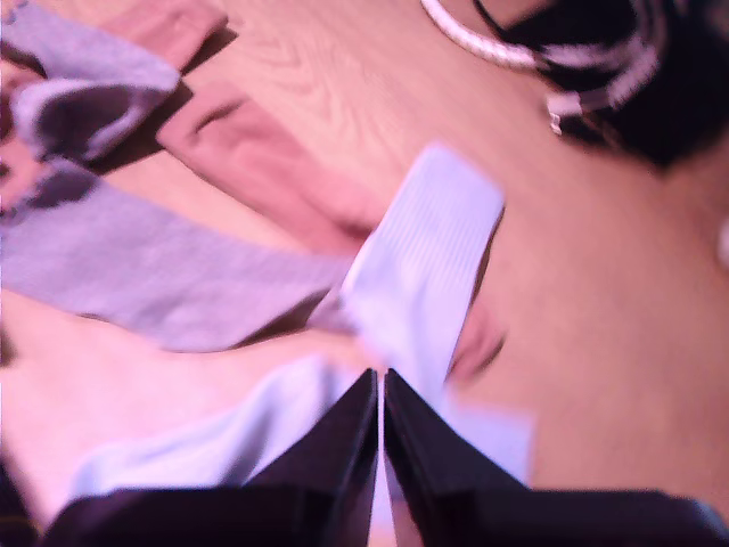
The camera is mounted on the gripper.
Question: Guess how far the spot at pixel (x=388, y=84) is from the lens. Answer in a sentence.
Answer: The distance from the camera to the spot at pixel (x=388, y=84) is 409 millimeters.

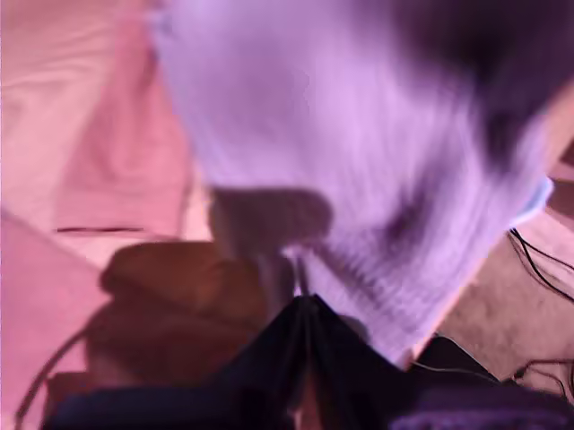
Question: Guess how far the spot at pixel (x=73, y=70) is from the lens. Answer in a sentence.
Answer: The distance from the camera to the spot at pixel (x=73, y=70) is 264 millimeters.

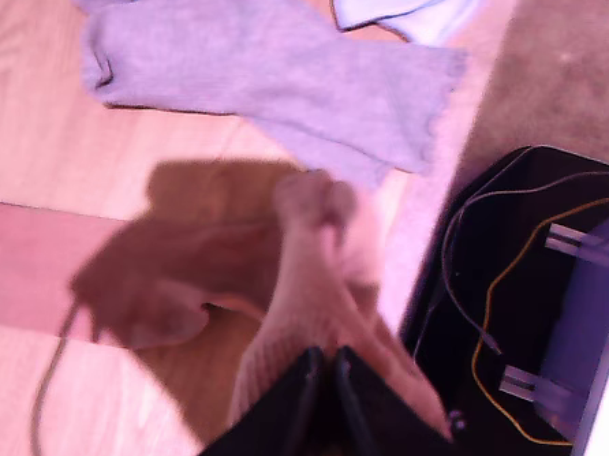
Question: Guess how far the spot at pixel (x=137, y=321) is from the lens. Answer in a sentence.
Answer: The distance from the camera to the spot at pixel (x=137, y=321) is 370 millimeters.

